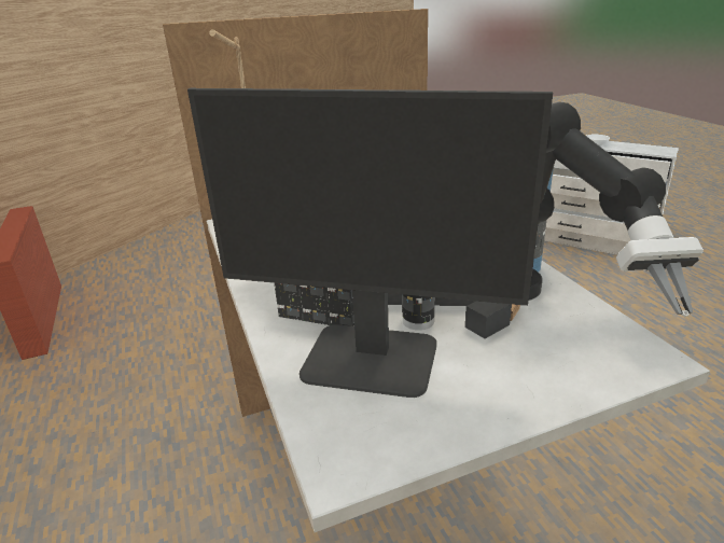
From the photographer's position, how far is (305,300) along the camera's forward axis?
105.2 centimetres

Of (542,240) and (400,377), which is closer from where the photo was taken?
(400,377)

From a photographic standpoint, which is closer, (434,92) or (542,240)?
(434,92)

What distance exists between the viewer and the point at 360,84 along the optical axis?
61.07 inches

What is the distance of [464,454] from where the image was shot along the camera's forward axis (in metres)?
0.761

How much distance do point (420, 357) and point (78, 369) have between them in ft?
5.862

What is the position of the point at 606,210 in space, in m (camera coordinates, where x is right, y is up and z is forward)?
(0.454, 0.113, 0.992)

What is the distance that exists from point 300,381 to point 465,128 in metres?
0.490

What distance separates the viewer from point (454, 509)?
1.540 metres

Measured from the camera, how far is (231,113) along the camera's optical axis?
31.42 inches

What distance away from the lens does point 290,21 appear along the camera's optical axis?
141.2 cm

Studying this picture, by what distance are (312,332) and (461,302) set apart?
1.005 feet

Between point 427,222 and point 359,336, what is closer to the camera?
point 427,222

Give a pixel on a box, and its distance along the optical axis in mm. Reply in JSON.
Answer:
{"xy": [487, 318], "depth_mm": 976}

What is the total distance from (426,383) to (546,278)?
457 mm

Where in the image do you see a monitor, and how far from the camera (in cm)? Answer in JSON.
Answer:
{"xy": [375, 207], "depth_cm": 81.1}

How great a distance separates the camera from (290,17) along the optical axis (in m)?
1.409

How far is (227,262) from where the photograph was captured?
92.9 cm

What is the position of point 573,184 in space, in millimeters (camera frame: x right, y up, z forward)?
(1061, 434, 2677)
